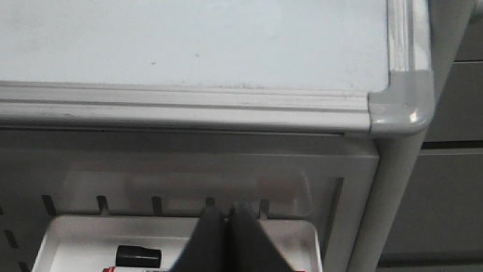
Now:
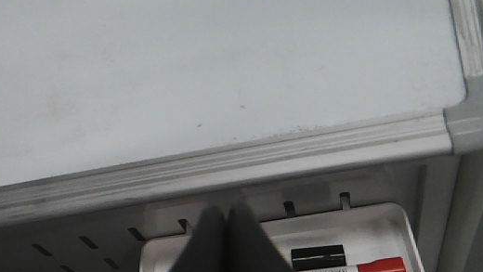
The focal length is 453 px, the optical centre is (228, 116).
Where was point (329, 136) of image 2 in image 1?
[268, 96]
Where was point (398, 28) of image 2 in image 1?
[342, 19]
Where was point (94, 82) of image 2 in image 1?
[62, 3]
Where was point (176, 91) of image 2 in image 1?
[139, 29]
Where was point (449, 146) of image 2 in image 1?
[367, 123]
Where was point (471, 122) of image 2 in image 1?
[389, 107]
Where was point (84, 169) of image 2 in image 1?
[29, 79]
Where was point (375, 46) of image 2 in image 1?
[322, 30]
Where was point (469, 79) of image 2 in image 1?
[392, 72]
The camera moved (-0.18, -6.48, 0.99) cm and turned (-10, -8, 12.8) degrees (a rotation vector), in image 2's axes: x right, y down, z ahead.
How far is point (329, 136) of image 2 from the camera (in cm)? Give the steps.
Same point in image 1: (268, 96)
Lens distortion: small
With the camera's turn undone = (268, 96) rotated by (10, 8, -12.8) degrees = (320, -2)
Shift in y = -2 − 136 = -138 px
Pixels from centre = -2 − 116 = -118 px
Depth = (focal length × move down − pixels from centre × move ahead) / shift = (453 × (-6.48) − (-118) × 0.99) / (-138) = (-2935.44 − (-116.82)) / (-138) = -2818.62 / (-138) = 20.4 cm
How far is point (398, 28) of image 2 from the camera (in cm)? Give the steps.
Same point in image 1: (342, 19)
Lens distortion: small
With the camera's turn undone = (342, 19) rotated by (10, 8, -12.8) degrees = (384, -107)
Shift in y = -107 − 28 = -135 px
Pixels from centre = -107 − 116 = -223 px
Depth = (focal length × move down − pixels from centre × move ahead) / shift = (453 × (-6.48) − (-223) × 0.99) / (-135) = (-2935.44 − (-220.77)) / (-135) = -2714.67 / (-135) = 20.1 cm
